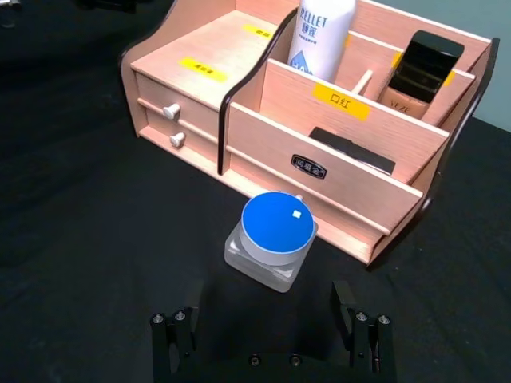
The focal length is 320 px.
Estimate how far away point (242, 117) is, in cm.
25.5
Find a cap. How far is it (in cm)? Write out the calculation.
Pixel: (429, 57)
Endpoints: (403, 54), (447, 76)
Size in the image = √((447 - 403)² + (76 - 54)²) = 49 px
Physical size ≈ 3.6 cm
Depth = focal length · physical size / size in the image = 320 · 3.6 / 49 = 23.5 cm
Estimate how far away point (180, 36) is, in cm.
32.3
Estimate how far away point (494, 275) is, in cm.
28.0
